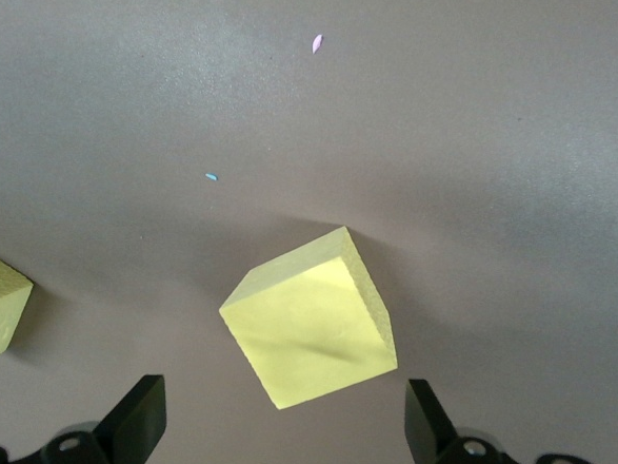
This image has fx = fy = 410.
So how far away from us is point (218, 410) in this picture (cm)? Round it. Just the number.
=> 27
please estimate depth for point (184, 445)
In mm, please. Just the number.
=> 285
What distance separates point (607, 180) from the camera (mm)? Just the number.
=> 209
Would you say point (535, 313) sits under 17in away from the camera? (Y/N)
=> Y
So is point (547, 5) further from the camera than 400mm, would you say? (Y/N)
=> N
